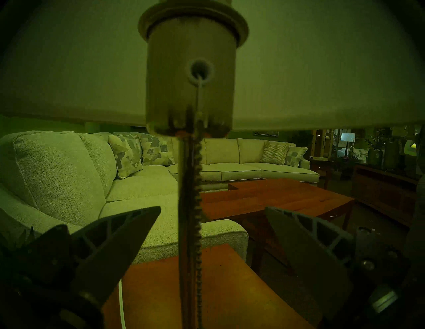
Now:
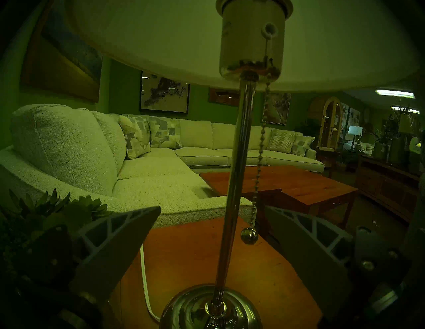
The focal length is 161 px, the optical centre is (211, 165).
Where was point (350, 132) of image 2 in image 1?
[343, 139]
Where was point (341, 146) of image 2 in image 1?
[334, 153]
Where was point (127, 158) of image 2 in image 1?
[117, 178]
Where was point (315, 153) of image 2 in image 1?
[309, 164]
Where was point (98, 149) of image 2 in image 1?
[82, 174]
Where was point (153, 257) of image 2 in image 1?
[133, 298]
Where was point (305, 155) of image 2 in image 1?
[299, 166]
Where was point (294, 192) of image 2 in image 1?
[289, 208]
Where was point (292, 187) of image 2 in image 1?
[288, 202]
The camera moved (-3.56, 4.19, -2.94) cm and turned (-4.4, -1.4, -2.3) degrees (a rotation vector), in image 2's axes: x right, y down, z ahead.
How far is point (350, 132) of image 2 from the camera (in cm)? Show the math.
Same point in image 1: (343, 139)
Lens distortion: too large to triangulate
Depth ≈ 442.2 cm
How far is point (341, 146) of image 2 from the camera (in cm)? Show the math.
Same point in image 1: (334, 153)
Lens distortion: too large to triangulate
Depth ≈ 444.5 cm
